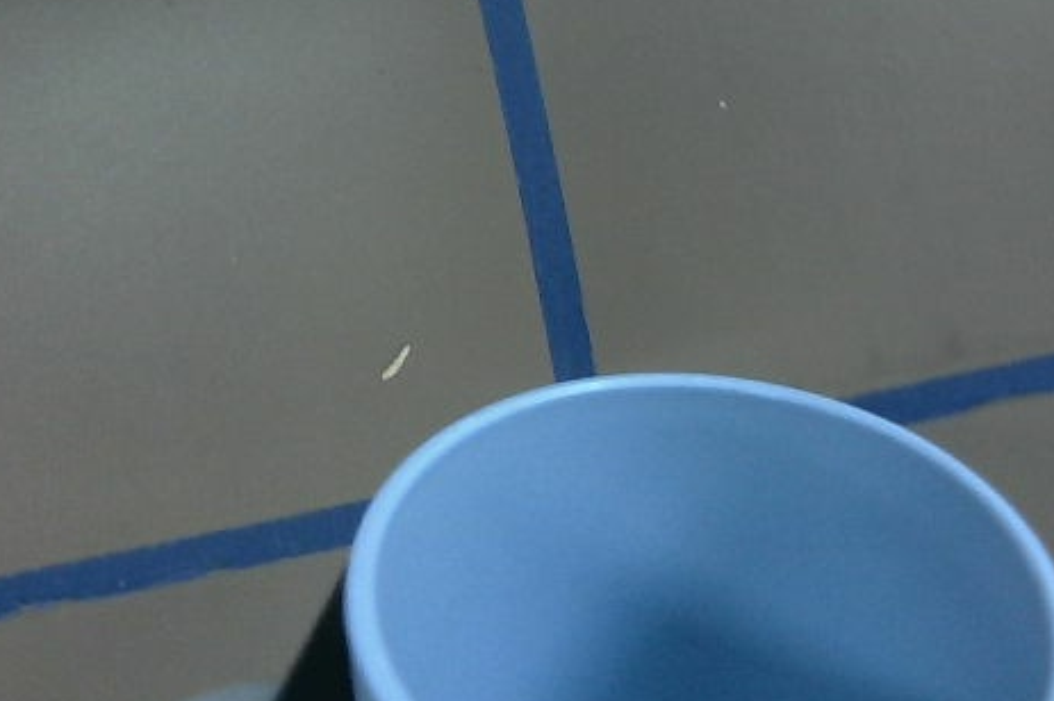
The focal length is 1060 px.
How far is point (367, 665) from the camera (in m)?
0.106
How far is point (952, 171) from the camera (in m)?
0.262
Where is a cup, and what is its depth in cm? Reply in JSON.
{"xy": [659, 561], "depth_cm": 14.6}
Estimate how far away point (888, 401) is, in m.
0.261
